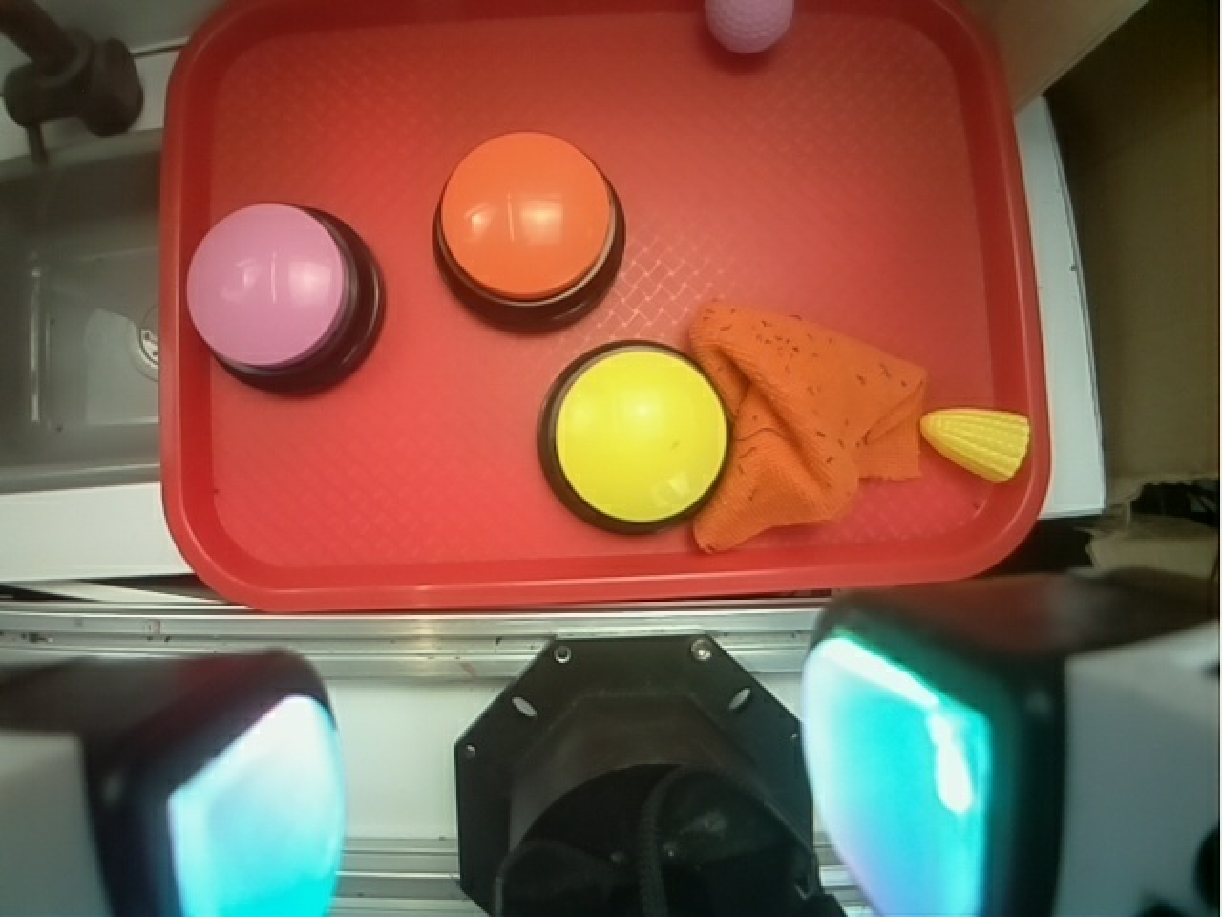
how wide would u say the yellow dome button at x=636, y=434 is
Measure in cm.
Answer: 7.8 cm
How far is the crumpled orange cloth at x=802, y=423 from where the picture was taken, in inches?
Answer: 9.8 in
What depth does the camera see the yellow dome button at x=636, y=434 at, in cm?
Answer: 25.6 cm
